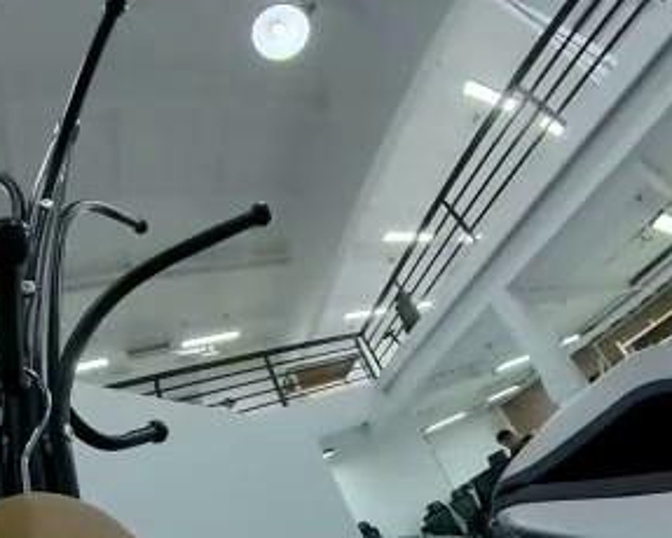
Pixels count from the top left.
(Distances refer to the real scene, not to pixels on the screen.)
The estimated distance from point (x=190, y=92) to point (x=160, y=192) is 1.4 m.
The distance from the camera to point (x=176, y=204) minus the distance to point (x=563, y=459) comes out to 4.9 m.
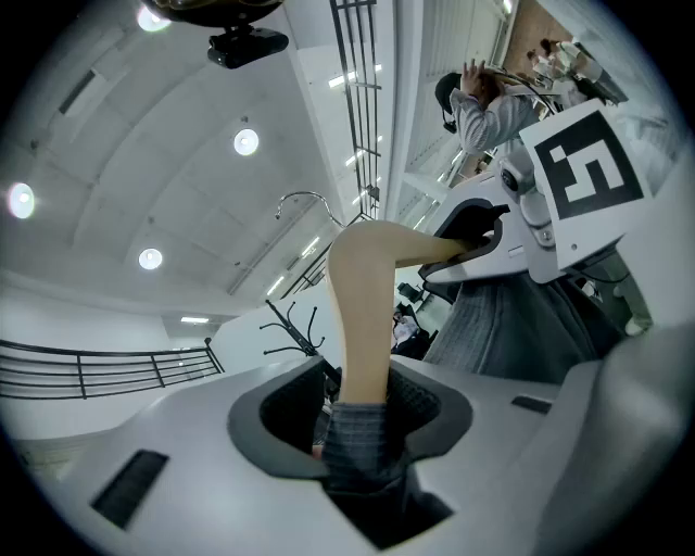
The estimated distance from point (x=256, y=364) to the black coat rack at (x=285, y=324) is 2.8 m.
The distance from the camera to the black coat rack at (x=285, y=324) minus the distance to point (x=377, y=338) comes out to 0.8 m.
